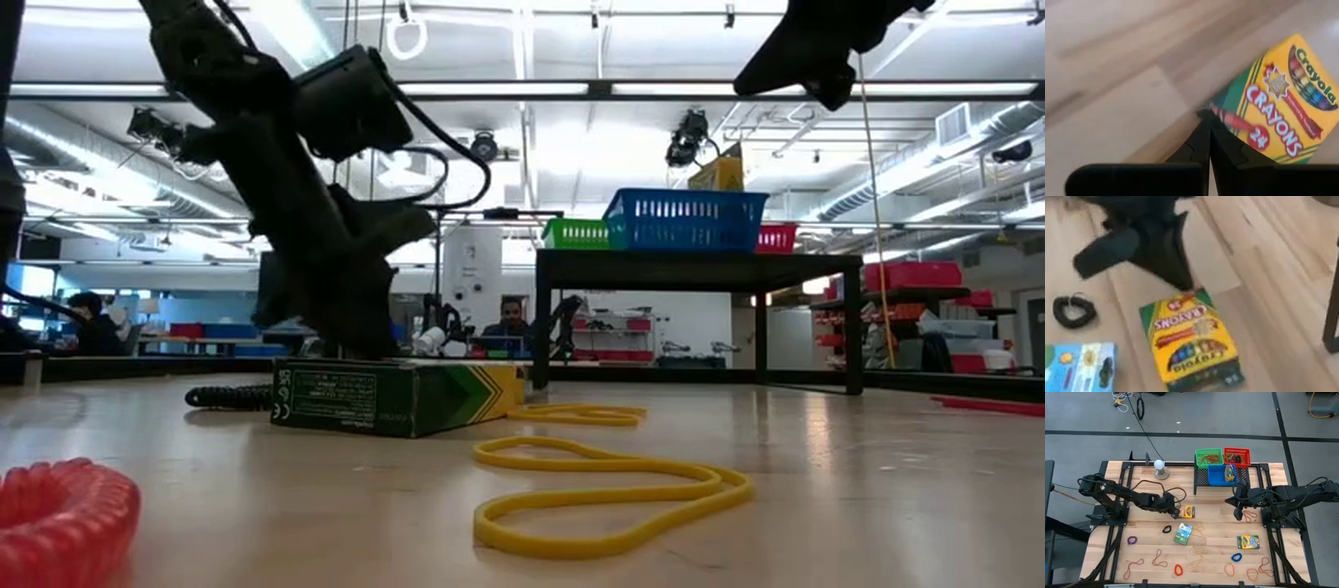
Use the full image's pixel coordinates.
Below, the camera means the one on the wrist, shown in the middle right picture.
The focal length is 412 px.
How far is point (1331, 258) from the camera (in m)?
0.46
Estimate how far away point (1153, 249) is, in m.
0.40
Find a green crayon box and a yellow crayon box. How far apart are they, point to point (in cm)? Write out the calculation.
Green crayon box: at (1056, 383), depth ~ 37.9 cm
Yellow crayon box: at (1191, 348), depth ~ 35.8 cm
Gap across the image ~ 13.0 cm
Depth gap = 37.9 - 35.8 = 2.1 cm
Total distance = sqrt(gap across the image**2 + depth gap**2) = sqrt(13.0**2 + 2.1**2) = 13.2 cm
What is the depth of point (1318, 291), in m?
0.44
